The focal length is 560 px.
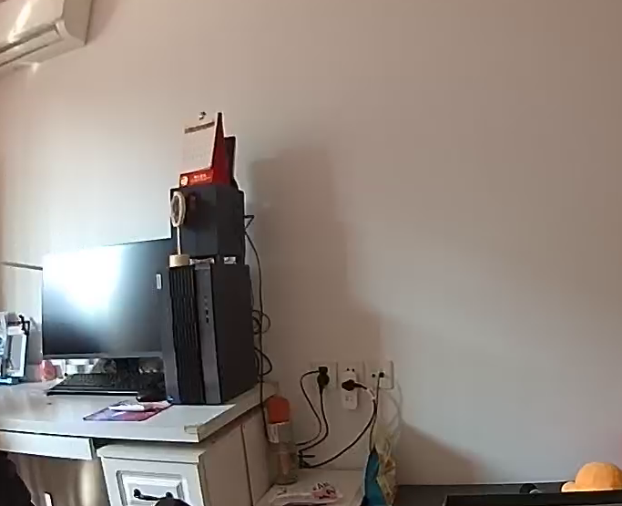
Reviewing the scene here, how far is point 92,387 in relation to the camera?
1.71m

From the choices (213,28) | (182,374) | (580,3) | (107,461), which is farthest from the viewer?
(213,28)

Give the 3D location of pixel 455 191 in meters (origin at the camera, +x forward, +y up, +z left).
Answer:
(1.648, 0.189, -0.429)

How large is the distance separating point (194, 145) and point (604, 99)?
1249 millimetres

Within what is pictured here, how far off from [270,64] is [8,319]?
142.6cm

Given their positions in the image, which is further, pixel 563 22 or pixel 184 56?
pixel 184 56

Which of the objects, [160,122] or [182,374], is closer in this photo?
[182,374]

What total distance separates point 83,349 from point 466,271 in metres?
1.27

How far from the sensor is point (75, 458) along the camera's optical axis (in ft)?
4.32

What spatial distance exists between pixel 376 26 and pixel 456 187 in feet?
2.02

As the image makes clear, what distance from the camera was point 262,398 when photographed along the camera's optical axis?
1.65 meters

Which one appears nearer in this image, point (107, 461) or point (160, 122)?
point (107, 461)

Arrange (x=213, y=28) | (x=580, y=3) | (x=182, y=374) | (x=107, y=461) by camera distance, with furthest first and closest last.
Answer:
(x=213, y=28), (x=580, y=3), (x=182, y=374), (x=107, y=461)

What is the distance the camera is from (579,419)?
1489 mm

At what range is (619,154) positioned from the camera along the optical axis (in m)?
1.52

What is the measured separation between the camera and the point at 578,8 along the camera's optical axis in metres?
1.59

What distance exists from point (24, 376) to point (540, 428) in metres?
1.92

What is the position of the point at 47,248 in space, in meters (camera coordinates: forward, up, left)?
(2.059, 0.052, 1.051)

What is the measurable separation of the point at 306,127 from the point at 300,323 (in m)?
0.62

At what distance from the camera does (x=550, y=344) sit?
5.034 feet

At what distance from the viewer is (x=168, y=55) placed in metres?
1.97

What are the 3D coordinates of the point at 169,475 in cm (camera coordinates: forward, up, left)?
(123.7, -50.8, 35.5)

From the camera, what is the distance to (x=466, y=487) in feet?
5.04
